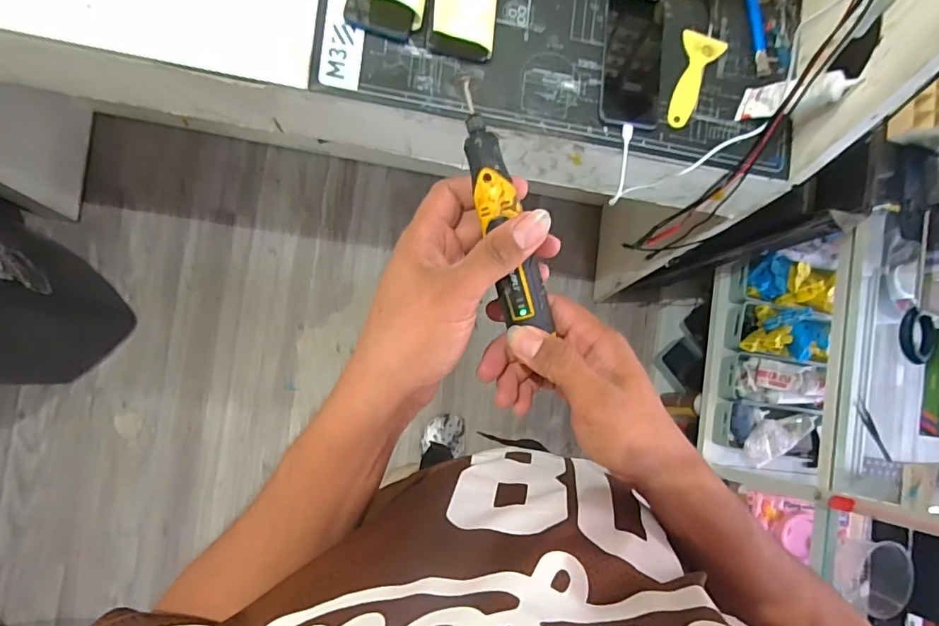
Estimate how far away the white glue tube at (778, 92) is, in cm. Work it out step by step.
Opposite edges: (736, 109), (857, 84)
Actual size ≈ 14.2 cm
Size in the image = √((857 - 736)² + (109 - 84)²) = 124 px
Focal length ≈ 510 px
Distance from the camera = focal length × actual size / size in the image = 510 × 14.2 / 124 = 58.4 cm
